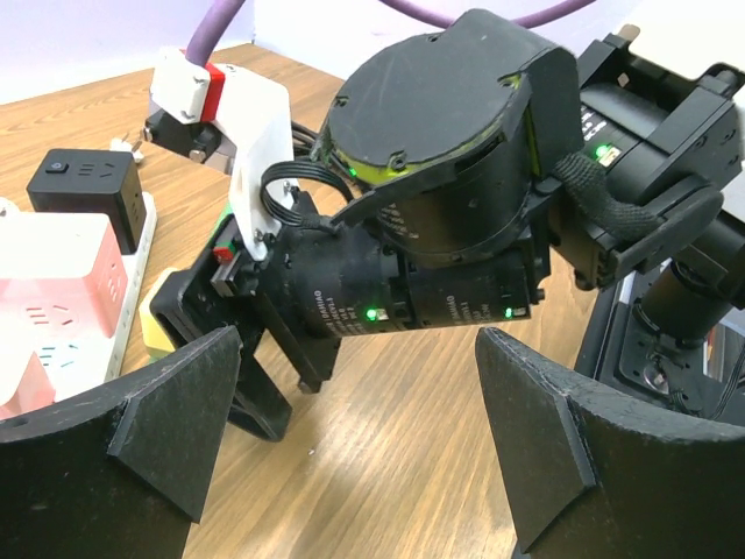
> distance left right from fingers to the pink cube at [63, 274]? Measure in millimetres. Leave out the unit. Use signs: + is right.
-174
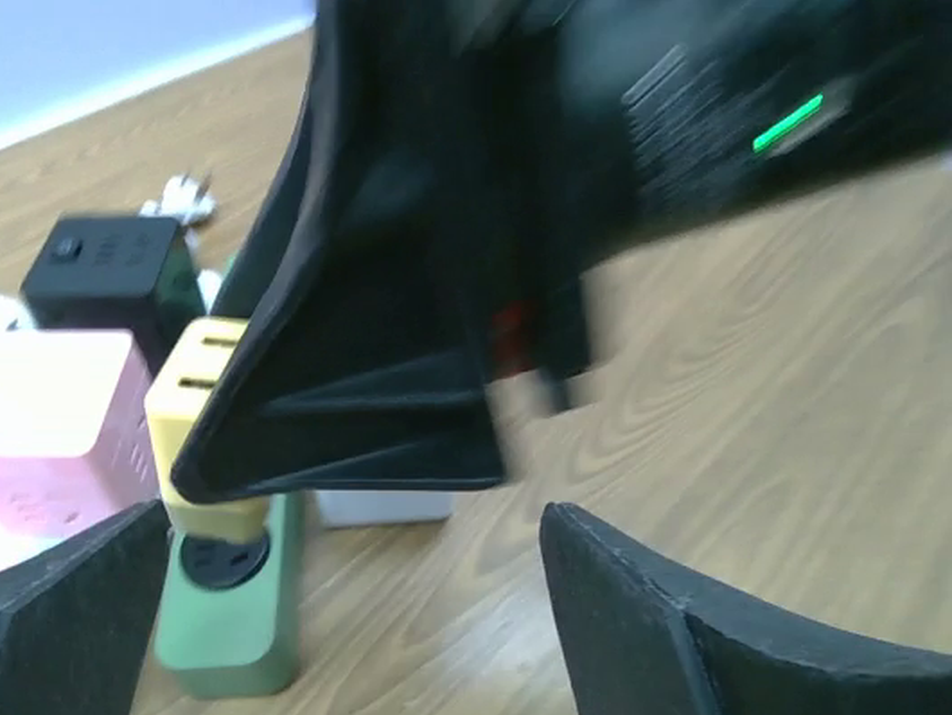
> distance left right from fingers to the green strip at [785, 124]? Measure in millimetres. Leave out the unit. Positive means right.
77
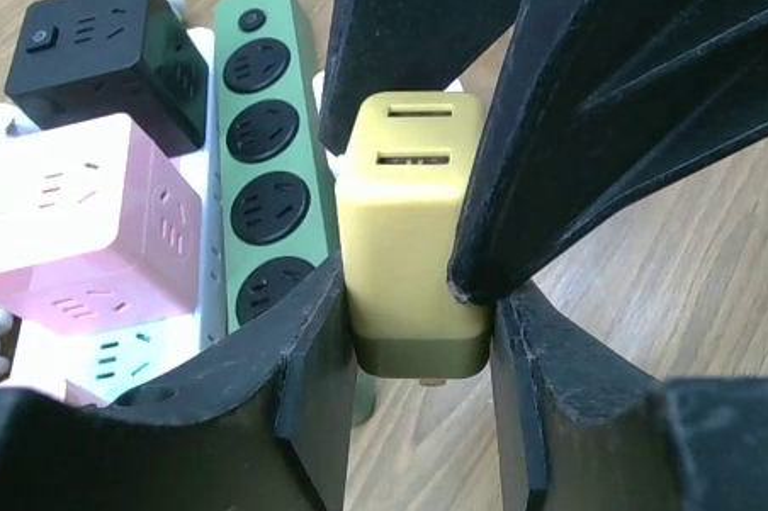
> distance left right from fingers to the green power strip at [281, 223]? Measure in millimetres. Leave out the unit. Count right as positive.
-66
